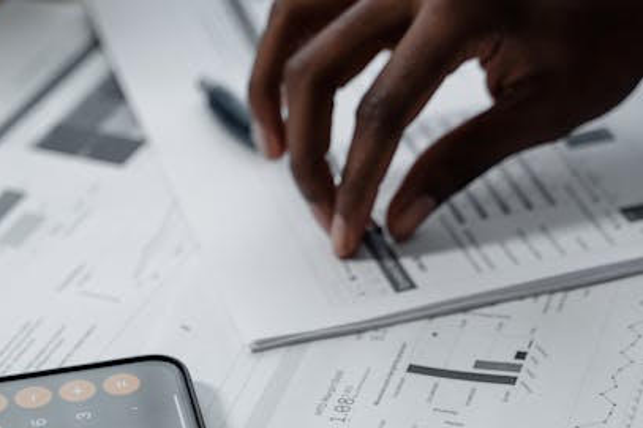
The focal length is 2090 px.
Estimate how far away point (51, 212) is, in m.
0.77
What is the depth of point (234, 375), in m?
0.68
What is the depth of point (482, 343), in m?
0.69
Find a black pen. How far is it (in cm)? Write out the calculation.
Pixel: (244, 133)
Endpoints: (199, 82), (411, 283)
Size in pixels = sqrt((411 - 199)**2 + (283 - 82)**2) = 292 px
Actual size ~ 11.1 cm
Distance from the camera = focal length * actual size / size in pixels = 2090 * 11.1 / 292 = 79.4 cm
